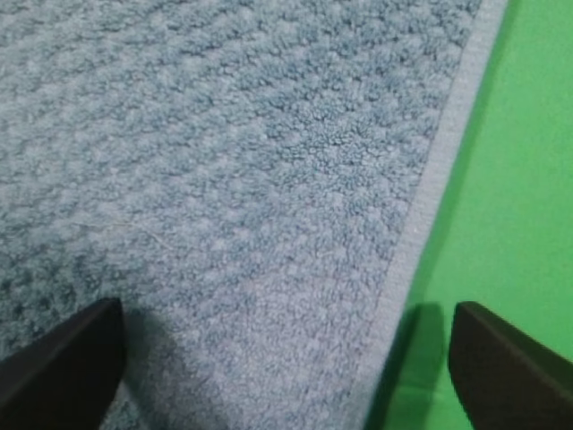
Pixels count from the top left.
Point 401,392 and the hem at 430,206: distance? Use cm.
5.1
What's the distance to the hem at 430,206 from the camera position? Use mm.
139
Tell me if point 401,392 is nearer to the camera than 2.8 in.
Nope
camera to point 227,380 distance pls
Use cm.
14.2
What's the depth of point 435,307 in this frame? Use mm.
146
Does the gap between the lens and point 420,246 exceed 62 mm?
Yep
